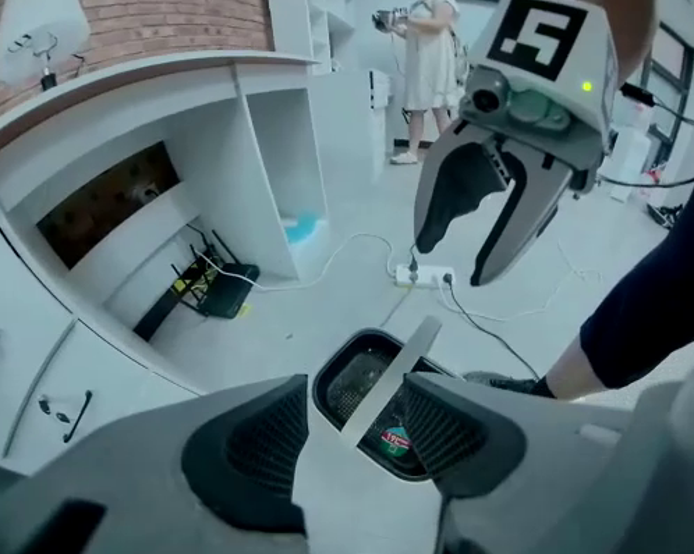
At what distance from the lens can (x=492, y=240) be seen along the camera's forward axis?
0.117 m

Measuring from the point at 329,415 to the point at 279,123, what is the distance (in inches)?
37.54

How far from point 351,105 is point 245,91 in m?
0.955

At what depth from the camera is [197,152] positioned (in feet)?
1.800

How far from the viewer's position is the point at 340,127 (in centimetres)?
118.6

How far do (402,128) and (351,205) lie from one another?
1.576 meters

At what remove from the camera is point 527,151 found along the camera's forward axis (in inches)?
3.74

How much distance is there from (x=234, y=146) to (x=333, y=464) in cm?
86.8

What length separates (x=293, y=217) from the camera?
1.029 m

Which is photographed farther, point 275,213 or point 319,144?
point 319,144

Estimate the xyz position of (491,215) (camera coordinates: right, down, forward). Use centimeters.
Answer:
(85.8, -37.1, 106.9)

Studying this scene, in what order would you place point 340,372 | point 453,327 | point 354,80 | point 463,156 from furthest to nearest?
point 354,80 > point 453,327 > point 340,372 > point 463,156

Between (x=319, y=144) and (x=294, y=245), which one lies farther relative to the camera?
(x=319, y=144)

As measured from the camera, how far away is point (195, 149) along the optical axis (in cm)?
54.1

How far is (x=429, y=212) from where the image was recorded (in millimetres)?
156

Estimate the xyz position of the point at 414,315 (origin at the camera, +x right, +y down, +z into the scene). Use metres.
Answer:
(0.229, 0.131, 0.687)

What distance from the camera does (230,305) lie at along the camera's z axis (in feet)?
2.441

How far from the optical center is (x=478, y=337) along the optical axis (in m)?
0.603

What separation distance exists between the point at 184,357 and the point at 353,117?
151.0 cm

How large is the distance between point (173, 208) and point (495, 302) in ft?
4.160

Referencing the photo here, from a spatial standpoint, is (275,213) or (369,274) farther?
(369,274)

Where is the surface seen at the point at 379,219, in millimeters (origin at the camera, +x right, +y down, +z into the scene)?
(176, -314, 1101)

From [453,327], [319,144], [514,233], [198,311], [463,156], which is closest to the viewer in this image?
[514,233]
